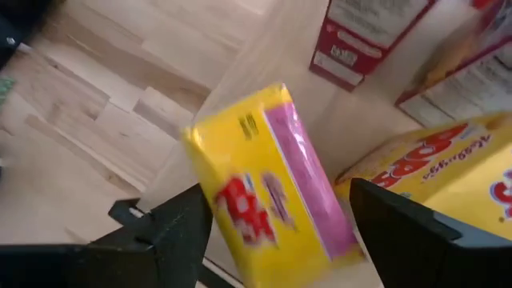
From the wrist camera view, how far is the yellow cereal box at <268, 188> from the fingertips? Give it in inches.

1.1 inches

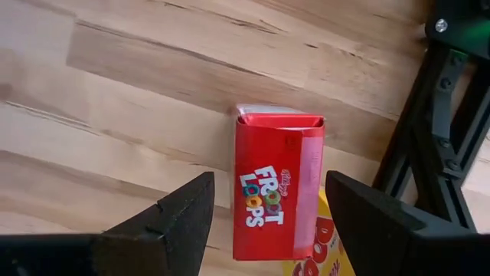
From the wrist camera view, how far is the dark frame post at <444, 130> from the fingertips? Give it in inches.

6.8 inches

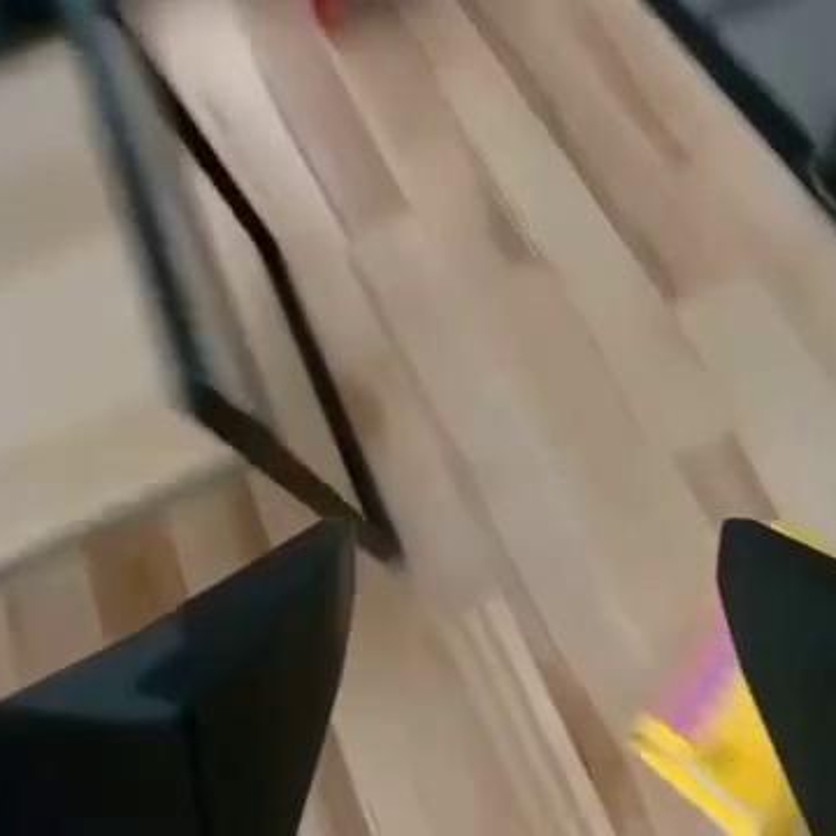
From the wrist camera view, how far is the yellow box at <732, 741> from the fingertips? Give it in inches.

4.2 inches

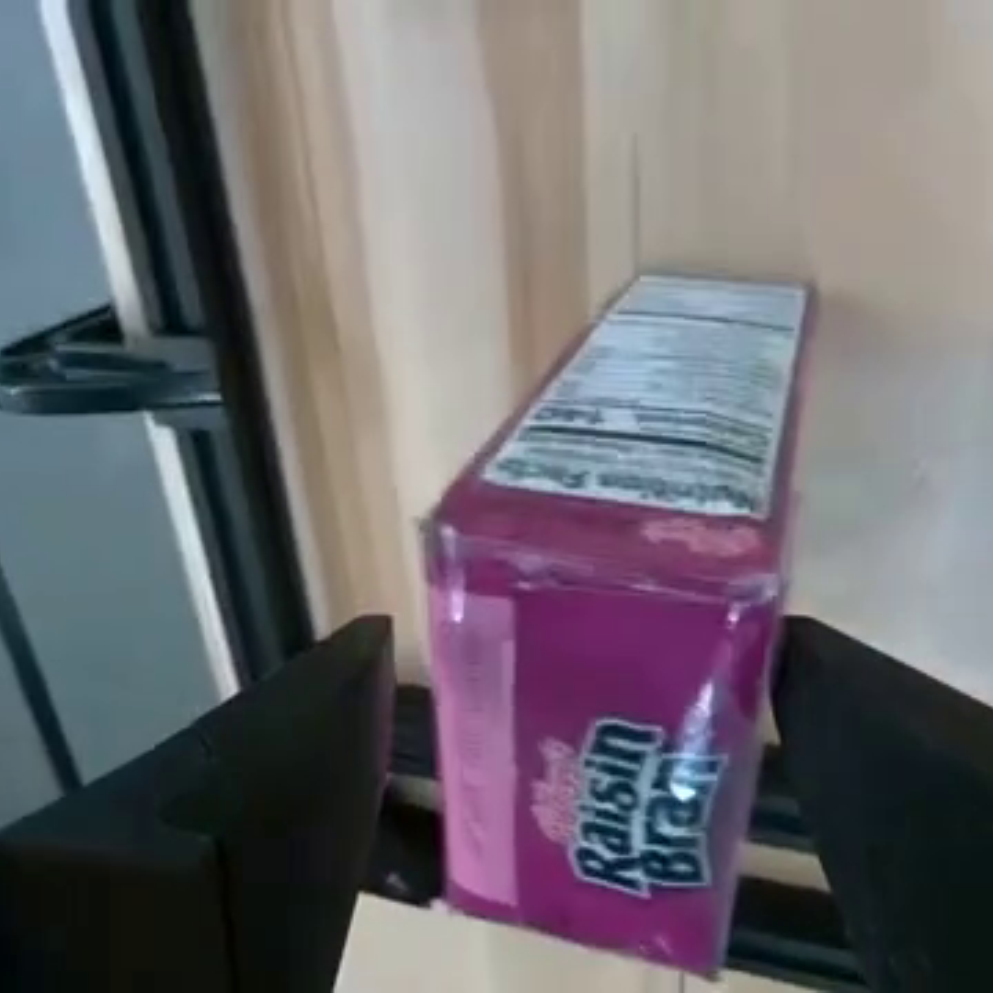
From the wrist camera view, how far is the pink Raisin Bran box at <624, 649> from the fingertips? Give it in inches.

0.8 inches

